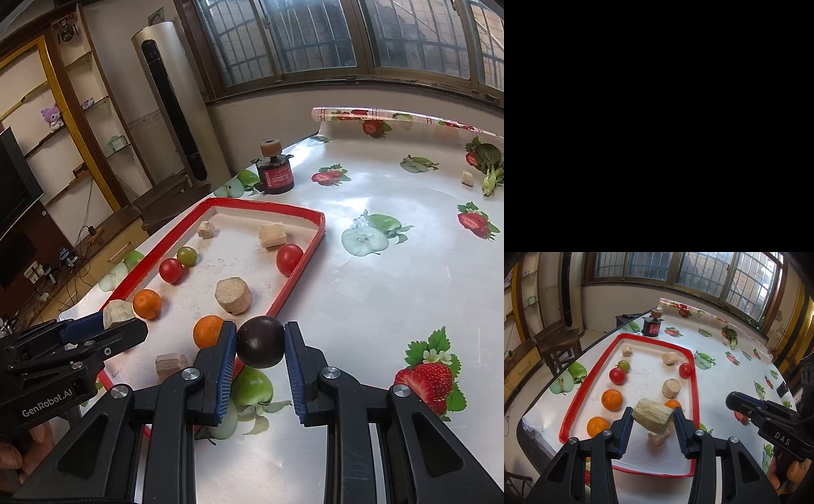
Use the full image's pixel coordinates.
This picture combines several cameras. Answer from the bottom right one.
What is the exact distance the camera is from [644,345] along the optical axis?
0.328 metres

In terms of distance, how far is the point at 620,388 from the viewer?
228 mm

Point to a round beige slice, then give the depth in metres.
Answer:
(671,388), 0.214 metres

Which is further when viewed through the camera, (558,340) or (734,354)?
(558,340)

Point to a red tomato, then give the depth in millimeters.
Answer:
(617, 376), 217 millimeters

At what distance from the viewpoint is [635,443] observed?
16.4 centimetres

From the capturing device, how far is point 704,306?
3.517ft

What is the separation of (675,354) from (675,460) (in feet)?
0.768

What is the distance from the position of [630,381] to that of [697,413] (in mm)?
145

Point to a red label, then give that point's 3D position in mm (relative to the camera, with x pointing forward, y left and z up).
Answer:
(652, 326), at (359, 4, 170)

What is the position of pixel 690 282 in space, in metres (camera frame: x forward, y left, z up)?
(1.061, -0.468, 1.199)

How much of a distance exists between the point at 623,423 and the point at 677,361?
0.257 meters

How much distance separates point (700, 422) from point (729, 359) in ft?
1.051

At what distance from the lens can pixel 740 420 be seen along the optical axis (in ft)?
0.729

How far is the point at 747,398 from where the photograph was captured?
0.410 feet

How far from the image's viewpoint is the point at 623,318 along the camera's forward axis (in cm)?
114.2

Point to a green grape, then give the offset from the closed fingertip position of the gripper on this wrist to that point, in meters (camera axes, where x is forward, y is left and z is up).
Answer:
[623,365], offset (0.110, 0.060, 0.063)

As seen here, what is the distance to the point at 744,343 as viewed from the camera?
0.551 metres

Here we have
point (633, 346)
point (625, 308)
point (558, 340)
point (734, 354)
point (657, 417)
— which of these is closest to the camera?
point (657, 417)

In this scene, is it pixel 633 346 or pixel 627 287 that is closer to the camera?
pixel 633 346

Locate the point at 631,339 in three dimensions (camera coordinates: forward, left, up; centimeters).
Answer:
(31.8, 6.0, 11.2)

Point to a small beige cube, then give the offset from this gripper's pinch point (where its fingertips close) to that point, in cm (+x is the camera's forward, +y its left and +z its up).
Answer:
(658, 437), offset (2.6, -0.8, -4.9)

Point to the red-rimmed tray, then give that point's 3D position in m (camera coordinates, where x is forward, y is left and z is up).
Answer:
[693,376], at (0.259, -0.091, 0.007)
